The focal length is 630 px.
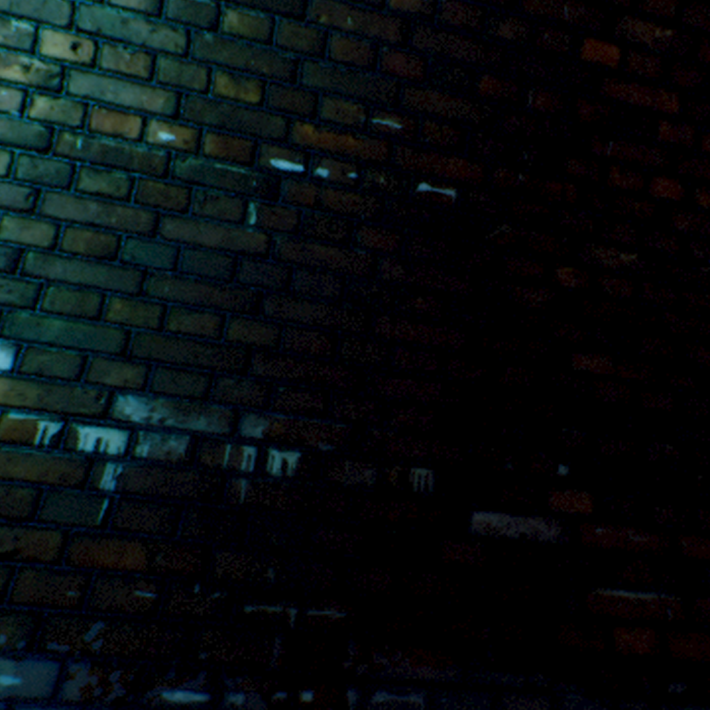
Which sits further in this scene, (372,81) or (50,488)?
(372,81)

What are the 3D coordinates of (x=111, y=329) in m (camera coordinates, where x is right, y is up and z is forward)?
(-0.63, 0.05, 1.79)

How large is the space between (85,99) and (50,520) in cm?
121

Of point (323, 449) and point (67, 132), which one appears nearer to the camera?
point (323, 449)

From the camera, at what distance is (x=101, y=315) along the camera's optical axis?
1806mm

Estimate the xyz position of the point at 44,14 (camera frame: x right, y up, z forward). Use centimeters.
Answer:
(-85, 93, 203)

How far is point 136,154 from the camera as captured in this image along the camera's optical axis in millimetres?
1984

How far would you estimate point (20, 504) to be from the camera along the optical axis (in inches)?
59.8

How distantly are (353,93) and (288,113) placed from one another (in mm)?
210

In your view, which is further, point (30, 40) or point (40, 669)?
point (30, 40)

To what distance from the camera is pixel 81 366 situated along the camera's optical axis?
173cm

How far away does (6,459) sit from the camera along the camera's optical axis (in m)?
1.58

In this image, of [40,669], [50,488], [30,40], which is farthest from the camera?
[30,40]

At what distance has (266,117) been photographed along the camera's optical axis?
6.68 ft

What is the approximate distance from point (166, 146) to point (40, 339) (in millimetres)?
666

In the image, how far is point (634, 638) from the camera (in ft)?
4.86

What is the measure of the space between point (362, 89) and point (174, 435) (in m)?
1.20

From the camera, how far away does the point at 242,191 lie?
1986mm

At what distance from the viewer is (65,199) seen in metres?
1.93

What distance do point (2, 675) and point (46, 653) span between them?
8 cm

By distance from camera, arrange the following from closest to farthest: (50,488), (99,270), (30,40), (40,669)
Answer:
(40,669)
(50,488)
(99,270)
(30,40)

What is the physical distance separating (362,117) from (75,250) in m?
0.92

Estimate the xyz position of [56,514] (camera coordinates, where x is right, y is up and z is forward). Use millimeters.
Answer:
(-679, -380, 1515)
